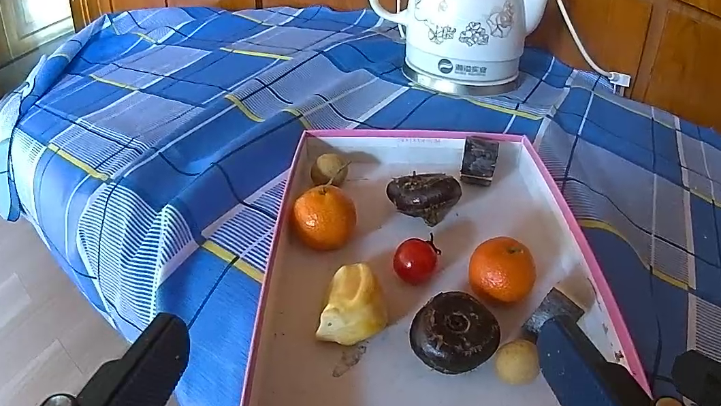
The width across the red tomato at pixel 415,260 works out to 3 centimetres.
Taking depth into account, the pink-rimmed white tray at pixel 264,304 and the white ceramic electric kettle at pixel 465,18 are 37 centimetres apart.
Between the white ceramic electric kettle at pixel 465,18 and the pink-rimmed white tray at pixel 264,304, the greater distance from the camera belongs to the white ceramic electric kettle.
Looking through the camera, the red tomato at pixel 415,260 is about 24 centimetres away.
